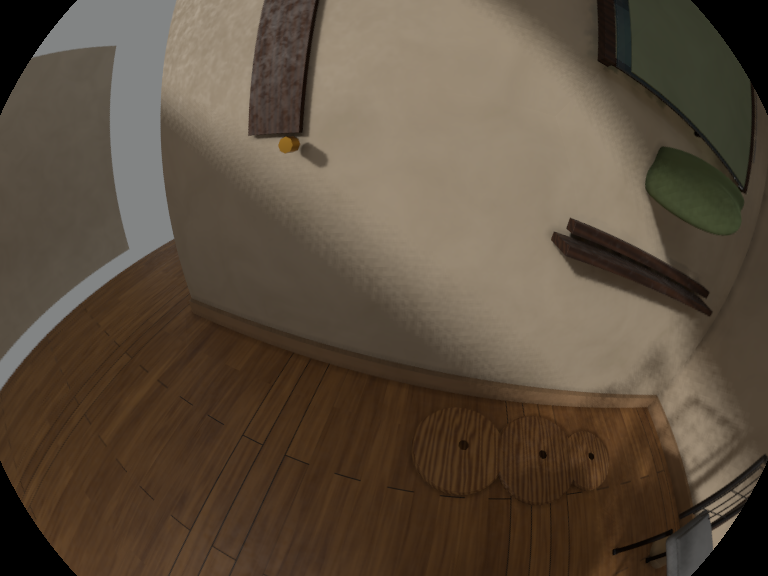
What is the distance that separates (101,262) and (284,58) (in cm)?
385.5

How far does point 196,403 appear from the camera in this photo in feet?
3.599

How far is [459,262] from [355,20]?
1.119m

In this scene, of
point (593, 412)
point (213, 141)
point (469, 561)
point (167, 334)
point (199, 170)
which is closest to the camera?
point (469, 561)

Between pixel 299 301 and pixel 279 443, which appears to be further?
pixel 299 301

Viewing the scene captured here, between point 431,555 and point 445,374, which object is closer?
point 431,555

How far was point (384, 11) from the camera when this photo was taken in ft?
1.784

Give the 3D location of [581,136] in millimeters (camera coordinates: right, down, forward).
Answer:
(755, -579, 637)

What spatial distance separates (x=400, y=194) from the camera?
95.1cm

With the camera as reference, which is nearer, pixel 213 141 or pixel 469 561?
pixel 469 561

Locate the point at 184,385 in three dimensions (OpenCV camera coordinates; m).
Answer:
(-1.254, 0.613, 1.166)

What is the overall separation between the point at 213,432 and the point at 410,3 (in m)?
2.151

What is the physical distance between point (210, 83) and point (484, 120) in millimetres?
1325

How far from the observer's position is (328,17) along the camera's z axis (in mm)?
578

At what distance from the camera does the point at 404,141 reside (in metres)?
0.836

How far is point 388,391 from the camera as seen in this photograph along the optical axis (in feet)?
4.669

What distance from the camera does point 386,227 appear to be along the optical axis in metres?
1.038

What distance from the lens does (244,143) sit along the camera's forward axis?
941 mm

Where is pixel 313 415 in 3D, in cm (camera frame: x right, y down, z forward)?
(-38.3, 69.2, 122.3)

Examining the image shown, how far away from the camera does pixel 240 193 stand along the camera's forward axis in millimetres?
1088

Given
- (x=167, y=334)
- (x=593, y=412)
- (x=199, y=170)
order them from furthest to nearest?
(x=167, y=334), (x=593, y=412), (x=199, y=170)

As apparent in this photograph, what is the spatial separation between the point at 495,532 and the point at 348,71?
208.9 centimetres

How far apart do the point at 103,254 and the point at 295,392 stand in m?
3.680
